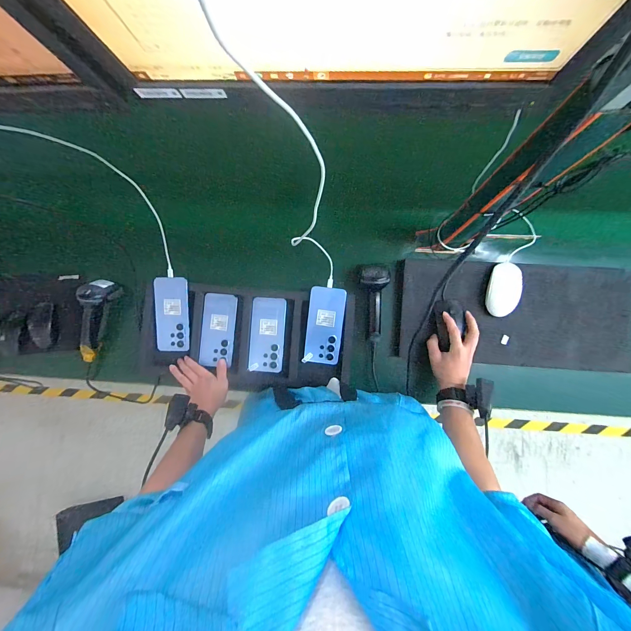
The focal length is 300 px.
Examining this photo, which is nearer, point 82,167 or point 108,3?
point 108,3

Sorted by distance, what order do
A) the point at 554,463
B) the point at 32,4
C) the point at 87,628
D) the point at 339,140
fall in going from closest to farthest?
the point at 87,628, the point at 32,4, the point at 339,140, the point at 554,463

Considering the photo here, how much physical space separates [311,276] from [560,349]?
1.870 feet

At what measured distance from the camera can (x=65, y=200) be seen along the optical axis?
2.244 feet

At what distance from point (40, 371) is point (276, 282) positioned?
606 millimetres

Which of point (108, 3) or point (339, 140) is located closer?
point (108, 3)

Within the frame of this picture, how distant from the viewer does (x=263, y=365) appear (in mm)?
677

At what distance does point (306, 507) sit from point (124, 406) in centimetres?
147.6

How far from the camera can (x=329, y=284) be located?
64.8 cm

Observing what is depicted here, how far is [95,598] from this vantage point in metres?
0.186

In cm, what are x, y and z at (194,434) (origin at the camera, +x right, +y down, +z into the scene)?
(-20.7, 20.3, 50.9)

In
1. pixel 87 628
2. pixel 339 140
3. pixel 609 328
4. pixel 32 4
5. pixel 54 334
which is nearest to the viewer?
pixel 87 628

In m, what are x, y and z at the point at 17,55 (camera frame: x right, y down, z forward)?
(-0.232, -0.203, 0.232)

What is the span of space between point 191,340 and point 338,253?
0.386 m

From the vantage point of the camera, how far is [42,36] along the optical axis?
21.7 cm

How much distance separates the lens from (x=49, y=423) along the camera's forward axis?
1.366 metres

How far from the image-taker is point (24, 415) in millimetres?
1383

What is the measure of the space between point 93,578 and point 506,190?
0.564 metres

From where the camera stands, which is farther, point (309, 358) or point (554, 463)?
point (554, 463)

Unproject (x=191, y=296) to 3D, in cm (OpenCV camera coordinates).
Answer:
(-28.4, -4.4, 67.9)

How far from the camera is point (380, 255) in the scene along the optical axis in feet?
2.212

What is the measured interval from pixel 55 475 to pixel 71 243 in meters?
1.183

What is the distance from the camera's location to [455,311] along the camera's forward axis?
61.9 centimetres
